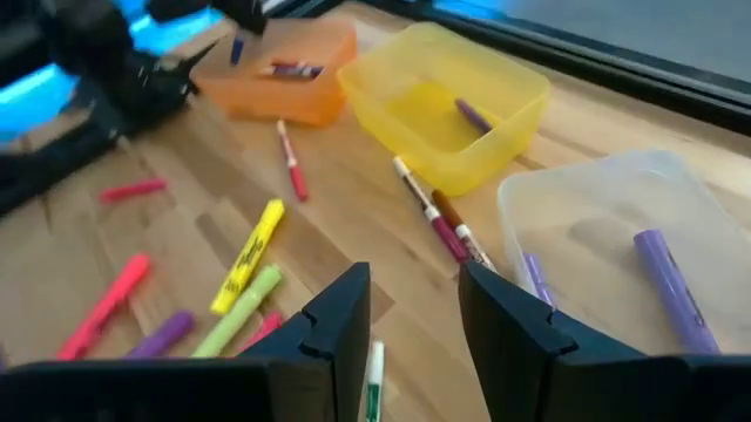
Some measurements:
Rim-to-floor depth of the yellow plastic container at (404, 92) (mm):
63
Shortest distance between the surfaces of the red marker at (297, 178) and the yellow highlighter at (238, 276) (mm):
18
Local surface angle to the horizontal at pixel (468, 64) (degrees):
86
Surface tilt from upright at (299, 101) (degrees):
6
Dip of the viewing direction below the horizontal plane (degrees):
52
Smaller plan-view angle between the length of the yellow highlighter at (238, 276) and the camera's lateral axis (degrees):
72
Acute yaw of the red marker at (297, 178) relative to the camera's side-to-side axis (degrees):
71
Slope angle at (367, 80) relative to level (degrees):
84
